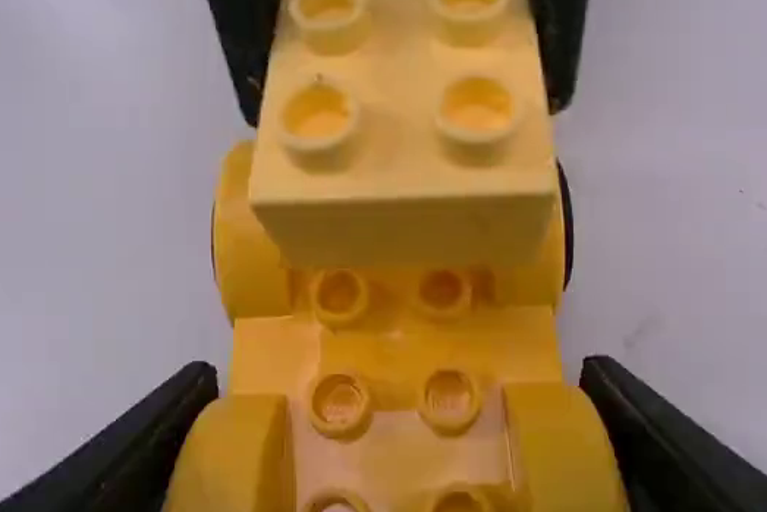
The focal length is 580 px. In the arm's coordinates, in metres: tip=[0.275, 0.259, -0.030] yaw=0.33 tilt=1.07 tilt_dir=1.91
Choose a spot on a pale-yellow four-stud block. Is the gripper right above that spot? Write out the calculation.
Pale-yellow four-stud block: pixel (401, 226)
Where the gripper would land: (403, 392)
Error right in the picture ~ 0.001 m
Error up in the picture ~ 0.007 m
Picture right, in the arm's axes = (cos(yaw), sin(yaw)) = (cos(0.33), sin(0.33)) = (0.946, 0.324)
Picture up, in the arm's axes = (-sin(yaw), cos(yaw)) = (-0.324, 0.946)
Move = error right * picture right + error up * picture up = 0.001 * (0.946, 0.324) + 0.007 * (-0.324, 0.946) = (-0.001, 0.007) m
New position = tip + move = (0.275, 0.259) + (-0.001, 0.007) = (0.274, 0.266) m
Distance to move = sqrt((-0.001)**2 + 0.007**2) = 0.007 m
Lined up (within 0.02 m)? 0.007 < 0.02, so yes
